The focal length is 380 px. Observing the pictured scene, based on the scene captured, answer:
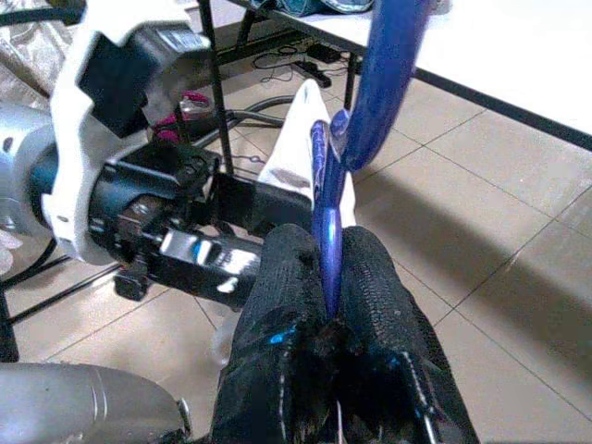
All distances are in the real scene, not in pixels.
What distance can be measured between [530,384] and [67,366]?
99.7 cm

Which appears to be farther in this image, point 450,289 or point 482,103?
point 450,289

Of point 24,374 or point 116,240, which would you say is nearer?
point 116,240

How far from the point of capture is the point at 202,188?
165 mm

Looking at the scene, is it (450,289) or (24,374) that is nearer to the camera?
(24,374)

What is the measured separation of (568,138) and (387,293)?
42.8cm

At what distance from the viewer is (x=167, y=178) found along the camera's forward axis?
0.470 ft

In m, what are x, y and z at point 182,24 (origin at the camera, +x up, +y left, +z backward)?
(0.075, 0.044, -0.142)

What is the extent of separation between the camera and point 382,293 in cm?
6.6

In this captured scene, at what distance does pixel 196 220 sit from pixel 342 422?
13.0cm

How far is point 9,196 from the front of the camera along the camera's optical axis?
0.161 metres

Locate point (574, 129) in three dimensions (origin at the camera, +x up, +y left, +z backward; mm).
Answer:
(94, -286, -382)

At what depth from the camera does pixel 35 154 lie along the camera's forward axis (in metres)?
0.157

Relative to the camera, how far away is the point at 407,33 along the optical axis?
49 millimetres

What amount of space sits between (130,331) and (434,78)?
100.9cm

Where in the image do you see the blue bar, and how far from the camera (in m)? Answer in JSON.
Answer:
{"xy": [328, 240], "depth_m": 0.076}

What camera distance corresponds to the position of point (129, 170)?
5.75 inches

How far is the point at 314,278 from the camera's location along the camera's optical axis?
0.229 feet
